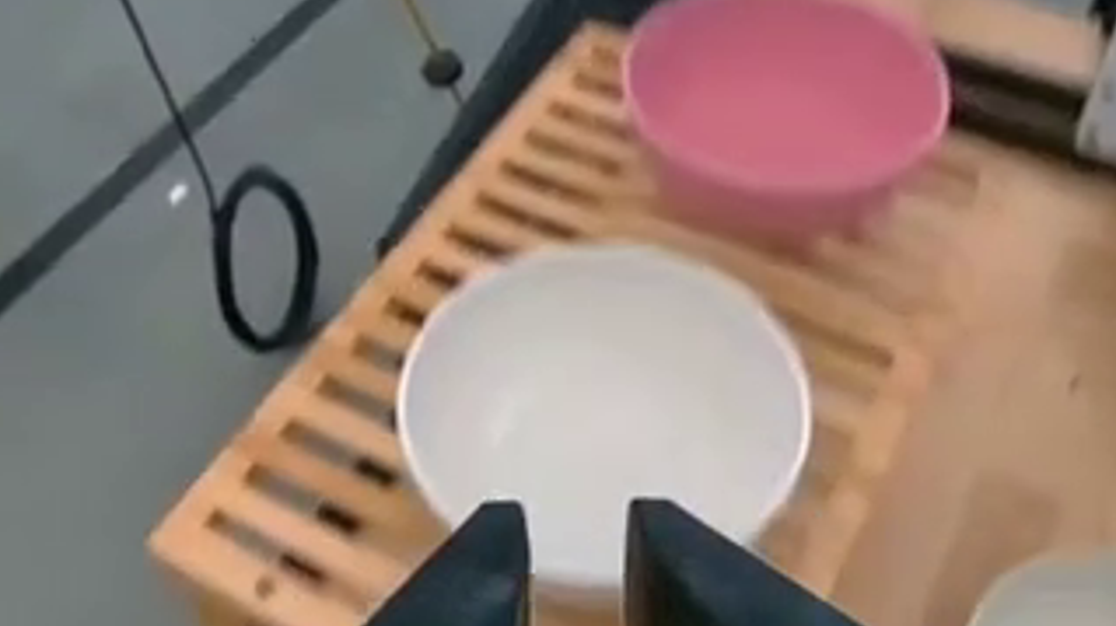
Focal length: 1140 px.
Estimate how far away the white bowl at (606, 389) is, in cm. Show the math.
Real span ~ 14.8 cm
Edge pixels: (419, 483), (788, 341)
Span in pixels = sqrt((788 - 419)**2 + (483 - 341)**2) = 395 px
Distance from the camera = focal length * real span / span in pixels = 1140 * 14.8 / 395 = 42.7 cm
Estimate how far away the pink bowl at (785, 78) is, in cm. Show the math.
Real span ~ 14.1 cm
Edge pixels: (627, 89), (938, 141)
Span in pixels = sqrt((938 - 627)**2 + (141 - 89)**2) = 315 px
Distance from the camera = focal length * real span / span in pixels = 1140 * 14.1 / 315 = 51.0 cm
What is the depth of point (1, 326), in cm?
187.2
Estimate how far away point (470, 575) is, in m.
0.084
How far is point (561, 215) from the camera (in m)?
0.576
